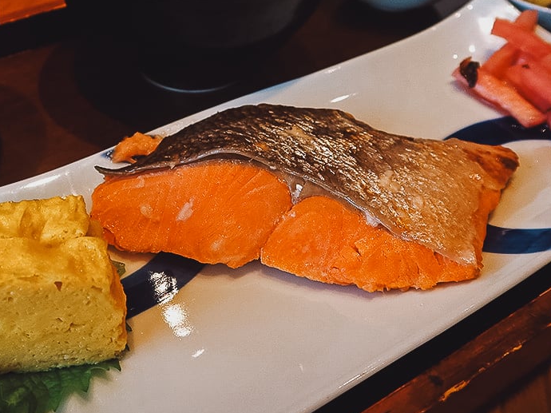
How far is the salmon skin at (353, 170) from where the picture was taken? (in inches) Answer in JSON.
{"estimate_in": 8.1}
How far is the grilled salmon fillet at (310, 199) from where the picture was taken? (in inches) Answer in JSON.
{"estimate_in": 8.1}
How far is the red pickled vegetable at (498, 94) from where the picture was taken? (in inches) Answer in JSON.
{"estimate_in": 10.0}
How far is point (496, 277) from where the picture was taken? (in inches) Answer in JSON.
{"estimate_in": 7.6}
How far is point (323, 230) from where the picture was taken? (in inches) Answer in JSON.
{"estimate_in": 7.9}
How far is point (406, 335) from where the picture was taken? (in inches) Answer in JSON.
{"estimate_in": 7.2}
